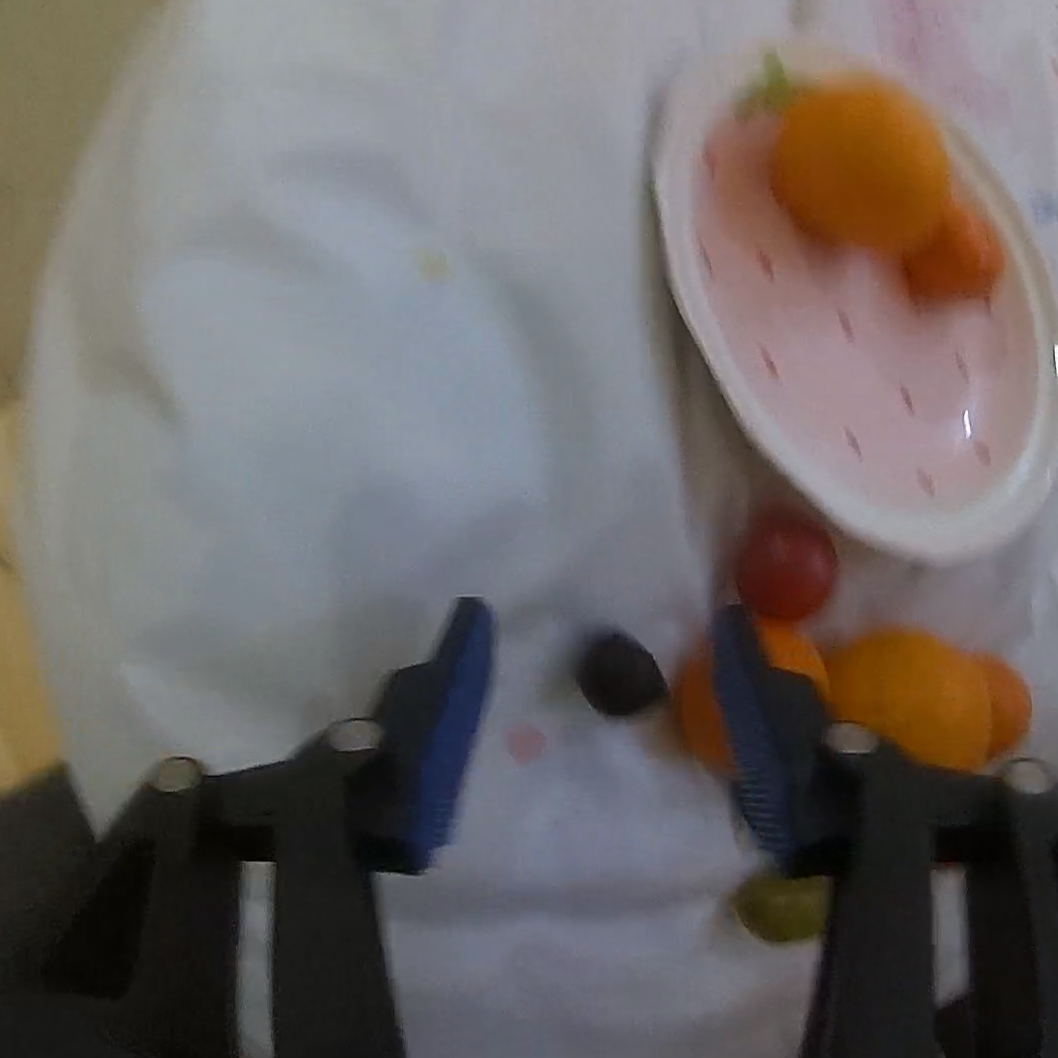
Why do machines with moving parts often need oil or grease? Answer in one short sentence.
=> It reduces friction and wear between the parts that rub together.
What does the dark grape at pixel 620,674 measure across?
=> About 2.0cm across.
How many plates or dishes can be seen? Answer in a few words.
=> Just one
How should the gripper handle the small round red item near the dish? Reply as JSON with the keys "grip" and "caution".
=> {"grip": "close gently on both sides", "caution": "it may be soft or roll away, so avoid squeezing hard"}
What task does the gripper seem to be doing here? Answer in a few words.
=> Picking up small fruits or vegetables
